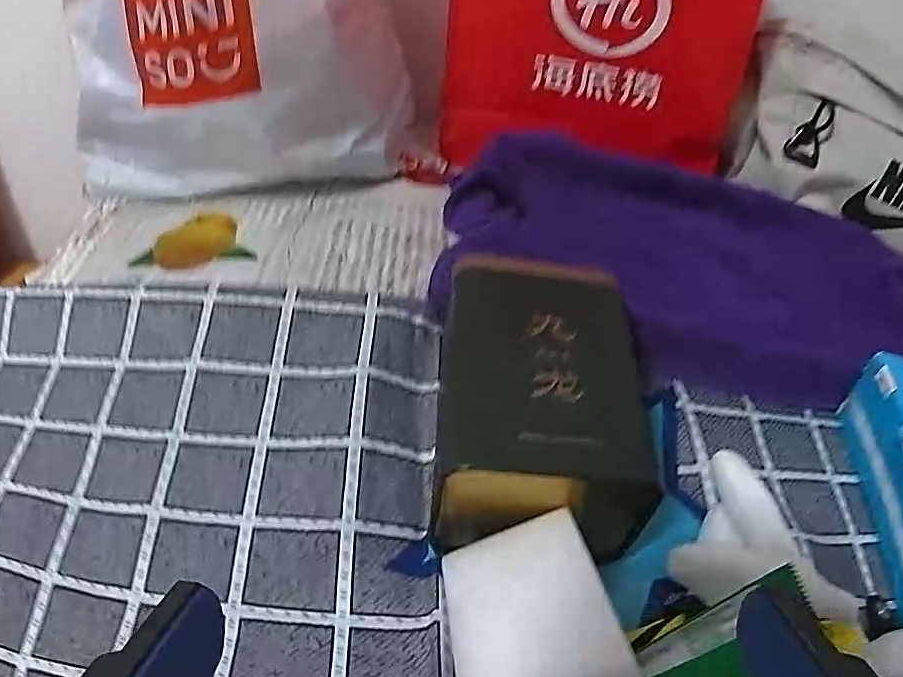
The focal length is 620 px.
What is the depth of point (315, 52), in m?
0.318
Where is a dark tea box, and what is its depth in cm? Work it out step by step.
Pixel: (543, 379)
Edges: (439, 402), (648, 415)
Span in the image = √((648 - 439)² + (415 - 402)²) = 209 px
Physical span ≈ 7.9 cm
Distance = focal length × physical span / span in the image = 620 × 7.9 / 209 = 23.4 cm
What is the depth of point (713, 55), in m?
0.379
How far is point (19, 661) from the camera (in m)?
0.176
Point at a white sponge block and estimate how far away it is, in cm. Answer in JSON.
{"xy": [543, 639], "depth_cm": 16.7}
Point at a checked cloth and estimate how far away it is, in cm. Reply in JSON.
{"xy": [143, 459], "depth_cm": 25.0}
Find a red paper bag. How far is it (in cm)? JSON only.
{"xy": [603, 9], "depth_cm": 36.3}
